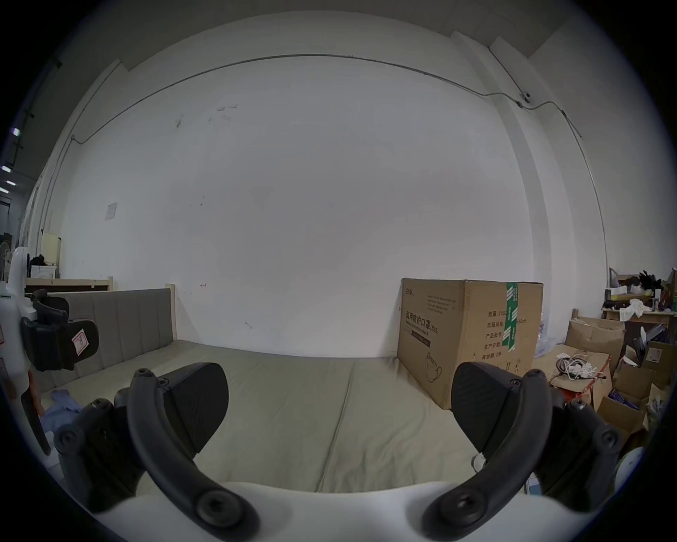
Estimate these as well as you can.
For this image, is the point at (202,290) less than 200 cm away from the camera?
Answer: Yes.
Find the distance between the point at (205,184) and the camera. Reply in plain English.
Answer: From where the picture was taken, the point at (205,184) is about 113.2 cm away.
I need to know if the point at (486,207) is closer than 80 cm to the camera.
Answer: No.
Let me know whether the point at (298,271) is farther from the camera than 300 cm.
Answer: No.
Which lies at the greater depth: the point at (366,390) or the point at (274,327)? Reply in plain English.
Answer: Of the point at (366,390) and the point at (274,327), the more remote from the camera is the point at (274,327).
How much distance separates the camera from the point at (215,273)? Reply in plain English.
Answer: The point at (215,273) sits 112.3 cm from the camera.
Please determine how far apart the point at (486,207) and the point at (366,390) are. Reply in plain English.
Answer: The vector from the point at (486,207) to the point at (366,390) has a length of 150.9 cm.
